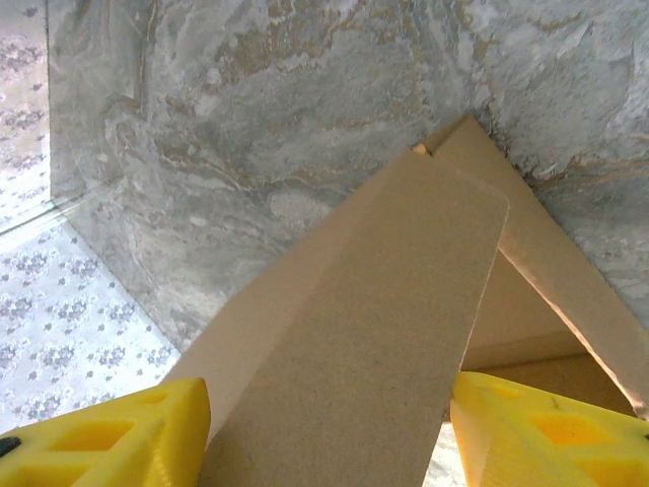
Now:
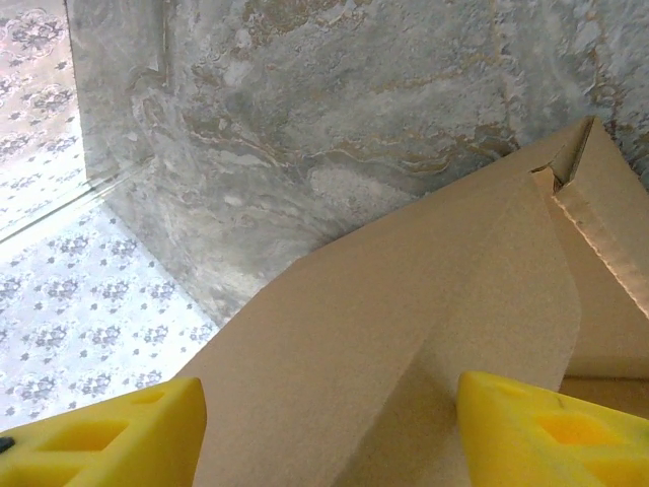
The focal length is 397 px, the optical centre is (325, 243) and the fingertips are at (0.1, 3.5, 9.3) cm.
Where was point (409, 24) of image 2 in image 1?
[351, 76]
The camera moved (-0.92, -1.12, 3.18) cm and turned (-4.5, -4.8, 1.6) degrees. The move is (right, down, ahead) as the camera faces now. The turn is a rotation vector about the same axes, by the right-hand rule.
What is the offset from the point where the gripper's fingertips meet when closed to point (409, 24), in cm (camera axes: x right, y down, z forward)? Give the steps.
In image 1: (351, 76)
Lens distortion: small
Corrected for the turn = (351, 76) rotated by (4.5, 4.8, -1.6) degrees = (381, 35)
Disparity in x = 381 - 409 = -28 px
Pixels from centre = 381 - 325 = 56 px
Depth = (focal length * move right - pixels from centre * move ahead) / disparity = (397 * (-0.92) - 56 * 3.18) / (-28) = (-365.24 - 178.08) / (-28) = -543.32 / (-28) = 19.4 cm
Right of the camera = (x - centre x) * depth / focal length = (409 - 325) * 19.4 / 397 = 4.1 cm
Down from the camera = (y - centre y) * depth / focal length = (24 - 243) * 19.4 / 397 = -10.7 cm
From the fingertips = (right, down, depth) - fingertips = (4.1, -10.7, 19.4) - (0.1, 3.5, 9.3) = (4.0, -14.2, 10.1) cm
If I closed now, would that point be between the fingertips? no
